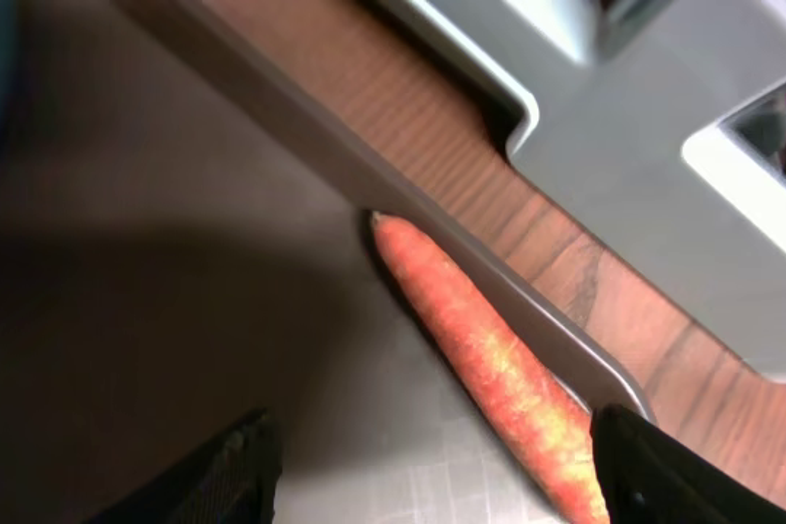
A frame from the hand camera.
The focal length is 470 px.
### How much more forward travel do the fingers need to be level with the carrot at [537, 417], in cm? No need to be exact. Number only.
4

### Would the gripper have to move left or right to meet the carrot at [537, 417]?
right

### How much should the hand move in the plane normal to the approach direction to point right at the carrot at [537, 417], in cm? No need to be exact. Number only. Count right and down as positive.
3, 3

